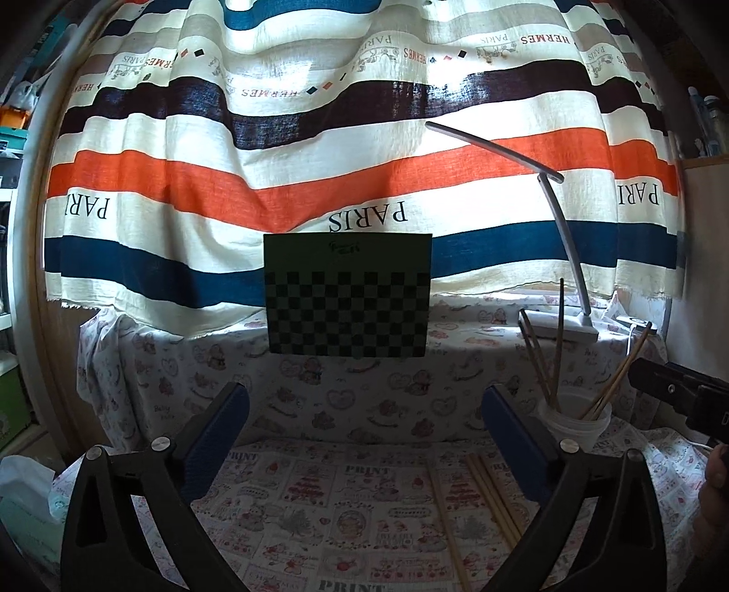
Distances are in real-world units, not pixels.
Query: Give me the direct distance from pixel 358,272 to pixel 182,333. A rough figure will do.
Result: About 26 centimeters
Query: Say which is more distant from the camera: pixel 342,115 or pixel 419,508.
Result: Pixel 342,115
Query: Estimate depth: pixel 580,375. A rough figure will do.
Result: About 33 centimeters
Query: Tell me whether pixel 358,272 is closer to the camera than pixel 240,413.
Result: No
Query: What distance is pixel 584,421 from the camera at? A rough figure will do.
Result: About 20 centimeters
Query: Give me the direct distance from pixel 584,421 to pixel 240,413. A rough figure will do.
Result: About 30 centimeters
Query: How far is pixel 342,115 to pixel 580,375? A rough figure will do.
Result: About 50 centimeters
